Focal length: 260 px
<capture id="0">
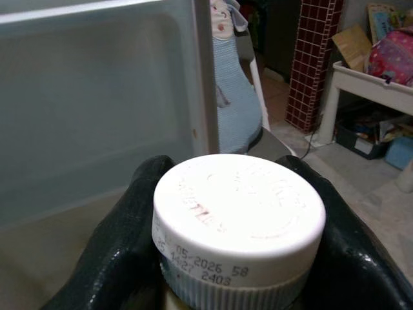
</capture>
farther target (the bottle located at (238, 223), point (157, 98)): Point (157, 98)
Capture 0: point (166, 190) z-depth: 6.3 centimetres
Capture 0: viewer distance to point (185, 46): 26.9 centimetres
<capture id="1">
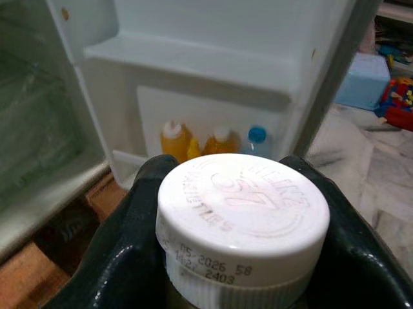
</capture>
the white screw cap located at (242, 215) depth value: 5.8 centimetres
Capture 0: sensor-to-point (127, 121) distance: 34.5 centimetres
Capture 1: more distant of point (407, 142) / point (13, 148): Point (407, 142)
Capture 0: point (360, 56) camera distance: 111.7 centimetres
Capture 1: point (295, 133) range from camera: 37.2 centimetres
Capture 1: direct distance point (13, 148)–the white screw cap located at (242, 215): 64.3 centimetres
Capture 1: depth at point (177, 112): 50.6 centimetres
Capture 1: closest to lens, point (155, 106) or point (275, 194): Point (275, 194)
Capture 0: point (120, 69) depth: 29.8 centimetres
